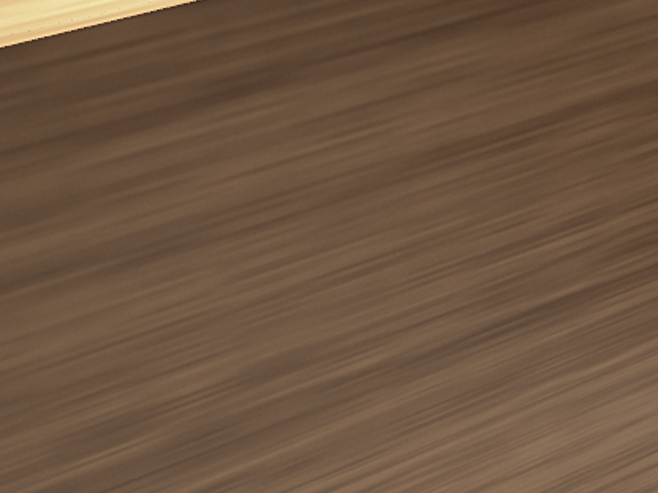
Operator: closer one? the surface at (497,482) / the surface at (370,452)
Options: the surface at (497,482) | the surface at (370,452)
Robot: the surface at (370,452)
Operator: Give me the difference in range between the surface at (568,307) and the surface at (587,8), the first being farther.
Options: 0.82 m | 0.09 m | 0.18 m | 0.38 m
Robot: 0.09 m
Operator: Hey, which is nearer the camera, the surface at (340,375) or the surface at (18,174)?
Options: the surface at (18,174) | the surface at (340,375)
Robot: the surface at (18,174)
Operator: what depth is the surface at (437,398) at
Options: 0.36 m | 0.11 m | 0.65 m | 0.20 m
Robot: 0.36 m
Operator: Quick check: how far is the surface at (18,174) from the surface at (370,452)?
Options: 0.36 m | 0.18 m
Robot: 0.18 m
